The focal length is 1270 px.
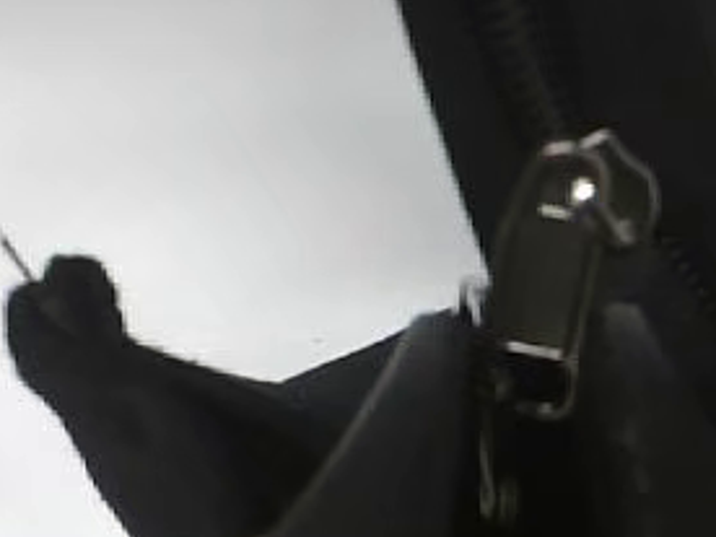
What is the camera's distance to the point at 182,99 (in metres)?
0.345

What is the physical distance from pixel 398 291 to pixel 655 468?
236 millimetres

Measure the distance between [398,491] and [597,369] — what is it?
0.078ft

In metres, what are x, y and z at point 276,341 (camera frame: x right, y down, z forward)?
(-0.020, 0.018, 0.325)

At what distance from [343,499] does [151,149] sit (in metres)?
0.263

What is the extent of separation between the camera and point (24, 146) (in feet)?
1.133

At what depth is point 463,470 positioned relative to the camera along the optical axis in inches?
3.82

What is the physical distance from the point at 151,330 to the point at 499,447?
225mm

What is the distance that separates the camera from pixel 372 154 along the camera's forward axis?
13.18 inches

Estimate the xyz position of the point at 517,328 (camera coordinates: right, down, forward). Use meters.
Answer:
(0.014, 0.005, 0.109)

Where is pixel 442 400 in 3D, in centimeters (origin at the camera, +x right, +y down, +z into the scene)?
(0.7, 1.0, 10.0)

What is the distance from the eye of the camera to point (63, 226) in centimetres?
33.8

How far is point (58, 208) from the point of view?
34.0cm

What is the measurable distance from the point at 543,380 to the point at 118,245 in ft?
0.786

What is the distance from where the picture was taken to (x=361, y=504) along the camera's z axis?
0.287 feet

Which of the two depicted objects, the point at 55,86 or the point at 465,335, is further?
the point at 55,86

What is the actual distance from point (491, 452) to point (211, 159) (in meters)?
0.238

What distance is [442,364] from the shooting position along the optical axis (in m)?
0.105

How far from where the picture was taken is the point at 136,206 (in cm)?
33.8

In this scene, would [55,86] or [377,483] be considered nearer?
[377,483]
